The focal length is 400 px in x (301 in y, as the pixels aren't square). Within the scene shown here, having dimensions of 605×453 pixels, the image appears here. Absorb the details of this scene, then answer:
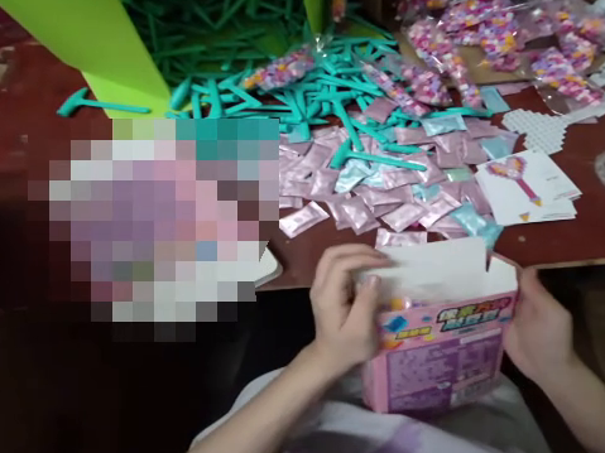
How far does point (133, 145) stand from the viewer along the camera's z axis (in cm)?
49.7

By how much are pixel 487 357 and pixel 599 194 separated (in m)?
0.276

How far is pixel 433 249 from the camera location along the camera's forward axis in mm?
348

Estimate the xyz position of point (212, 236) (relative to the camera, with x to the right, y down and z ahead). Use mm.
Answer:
(-100, 11, 480)

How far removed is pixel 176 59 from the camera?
53.5 centimetres

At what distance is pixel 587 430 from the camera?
320 millimetres

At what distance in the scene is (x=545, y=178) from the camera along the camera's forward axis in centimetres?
43.2

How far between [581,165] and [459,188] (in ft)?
0.550

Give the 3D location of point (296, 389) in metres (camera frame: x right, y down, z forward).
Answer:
(-0.002, 0.157, 0.335)

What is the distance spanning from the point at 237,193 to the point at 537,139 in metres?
0.388

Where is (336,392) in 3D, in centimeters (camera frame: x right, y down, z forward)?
(4.1, 23.3, 48.0)

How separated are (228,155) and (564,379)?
1.410 feet

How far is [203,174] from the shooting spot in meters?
0.481

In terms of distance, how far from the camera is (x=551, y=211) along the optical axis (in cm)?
42.4

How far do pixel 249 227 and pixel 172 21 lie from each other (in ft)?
1.386

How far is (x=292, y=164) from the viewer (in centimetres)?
48.1

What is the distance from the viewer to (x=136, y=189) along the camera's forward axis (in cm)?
48.2

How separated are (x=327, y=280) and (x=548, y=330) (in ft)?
0.612
